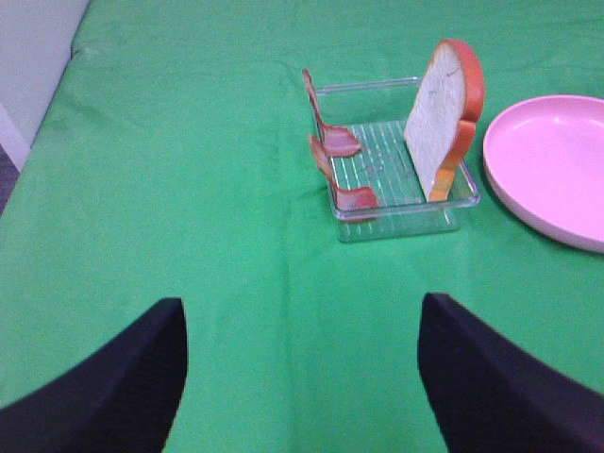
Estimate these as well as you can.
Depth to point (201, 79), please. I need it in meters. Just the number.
0.635
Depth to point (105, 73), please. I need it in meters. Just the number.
0.651
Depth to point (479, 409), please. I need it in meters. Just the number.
0.087
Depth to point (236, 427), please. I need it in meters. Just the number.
0.345
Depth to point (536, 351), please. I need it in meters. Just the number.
0.376
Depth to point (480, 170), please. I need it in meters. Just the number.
0.506
